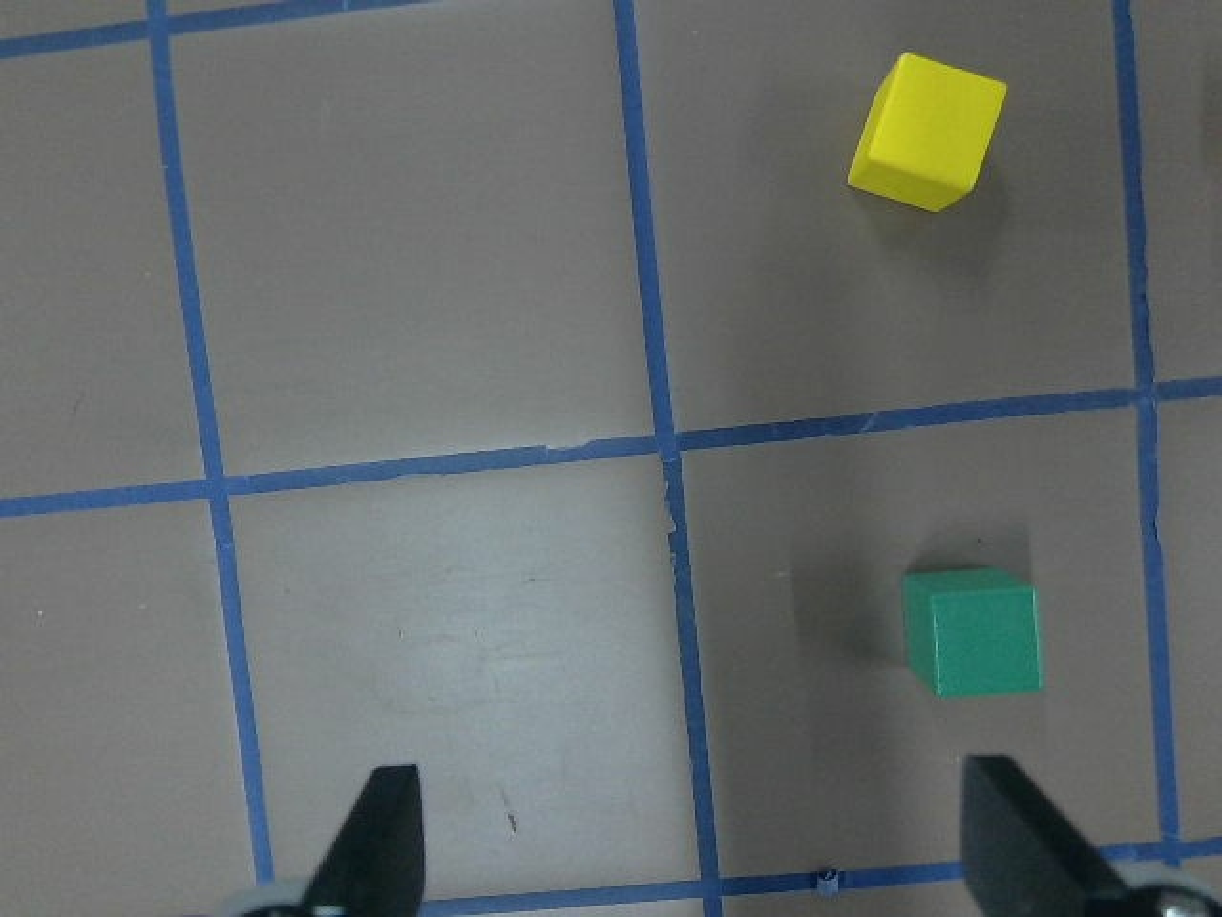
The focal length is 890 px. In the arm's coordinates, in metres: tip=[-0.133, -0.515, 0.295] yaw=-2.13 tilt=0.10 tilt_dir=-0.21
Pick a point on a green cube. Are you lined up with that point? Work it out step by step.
Green cube: at (969, 619)
Going straight down, the gripper lands at: (665, 559)
Gap right in the image ≈ 0.139 m
Gap up in the image ≈ -0.024 m
Image right, in the arm's axes = (cos(yaw), sin(yaw)) = (cos(-2.13), sin(-2.13)) = (-0.531, -0.848)
Image up, in the arm's axes = (-sin(yaw), cos(yaw)) = (0.848, -0.531)
Move = gap right × image right + gap up × image up = 0.139 × (-0.531, -0.848) + (-0.024) × (0.848, -0.531) = (-0.094, -0.105) m
Goal = tip + move = (-0.133, -0.515) + (-0.094, -0.105) = (-0.227, -0.620) m
Length of the move = √((-0.094)² + (-0.105)²) = 0.141 m
Lined up (within 0.02 m)? 0.141 ≥ 0.02, so no
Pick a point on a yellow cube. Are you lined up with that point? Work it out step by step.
Yellow cube: at (930, 123)
Going straight down, the gripper lands at: (665, 559)
Gap right in the image ≈ 0.122 m
Gap up in the image ≈ 0.201 m
Image right, in the arm's axes = (cos(yaw), sin(yaw)) = (cos(-2.13), sin(-2.13)) = (-0.531, -0.848)
Image up, in the arm's axes = (-sin(yaw), cos(yaw)) = (0.848, -0.531)
Move = gap right × image right + gap up × image up = 0.122 × (-0.531, -0.848) + 0.201 × (0.848, -0.531) = (0.106, -0.210) m
Goal = tip + move = (-0.133, -0.515) + (0.106, -0.210) = (-0.027, -0.725) m
Length of the move = √(0.106² + (-0.210)²) = 0.235 m
Lined up (within 0.02 m)? 0.235 ≥ 0.02, so no
